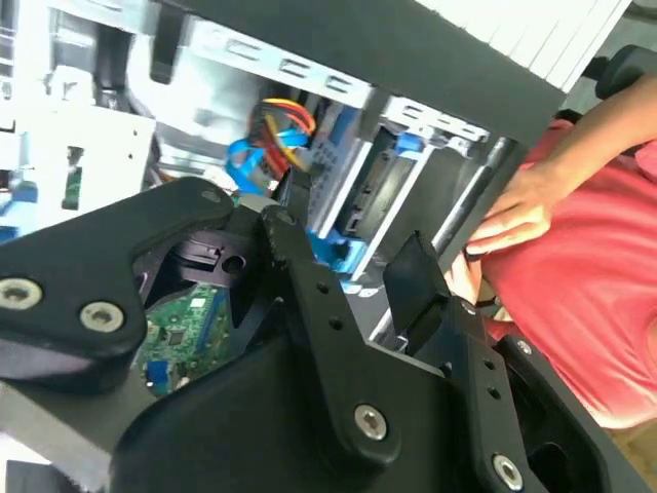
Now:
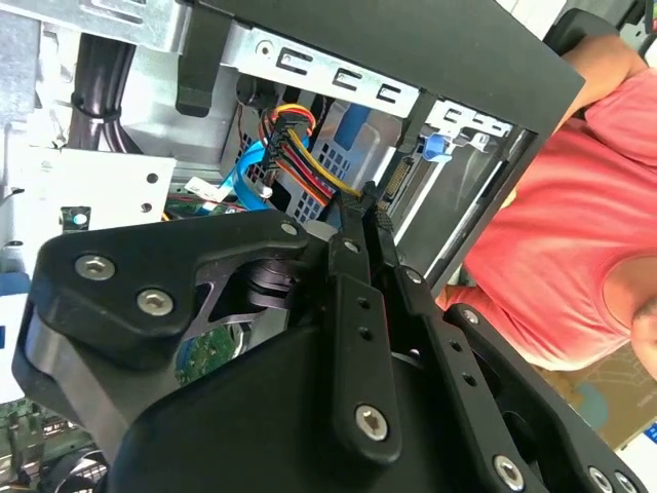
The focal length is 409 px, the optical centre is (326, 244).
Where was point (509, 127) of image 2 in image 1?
[485, 133]
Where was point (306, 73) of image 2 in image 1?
[256, 60]
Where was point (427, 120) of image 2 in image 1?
[384, 113]
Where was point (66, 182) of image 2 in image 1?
[69, 125]
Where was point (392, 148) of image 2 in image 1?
[366, 142]
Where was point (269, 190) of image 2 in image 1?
[275, 184]
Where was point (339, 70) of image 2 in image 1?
[287, 60]
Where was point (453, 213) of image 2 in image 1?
[440, 216]
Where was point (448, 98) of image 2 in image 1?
[401, 95]
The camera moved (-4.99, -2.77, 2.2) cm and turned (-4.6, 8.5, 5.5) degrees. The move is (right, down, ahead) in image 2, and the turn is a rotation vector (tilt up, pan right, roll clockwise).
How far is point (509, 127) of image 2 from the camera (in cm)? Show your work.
In image 1: (485, 133)
Lens distortion: small
With the camera's turn undone = (485, 133) rotated by (4.6, -8.5, -5.5) degrees = (409, 91)
Parallax in x = 409 - 509 = -100 px
Pixels from centre = 409 - 326 = 83 px
Depth = (focal length * move right - pixels from centre * move ahead) / parallax = (409 * (-4.99) - 83 * 2.2) / (-100) = (-2040.91 - 182.6) / (-100) = -2223.51 / (-100) = 22.2 cm
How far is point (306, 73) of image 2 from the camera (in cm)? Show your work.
In image 1: (256, 60)
Lens distortion: small
With the camera's turn undone = (256, 60) rotated by (4.6, -8.5, -5.5) degrees = (166, 21)
Parallax in x = 166 - 306 = -140 px
Pixels from centre = 166 - 326 = -160 px
Depth = (focal length * move right - pixels from centre * move ahead) / parallax = (409 * (-4.99) - (-160) * 2.2) / (-140) = (-2040.91 - (-352)) / (-140) = -1688.91 / (-140) = 12.1 cm
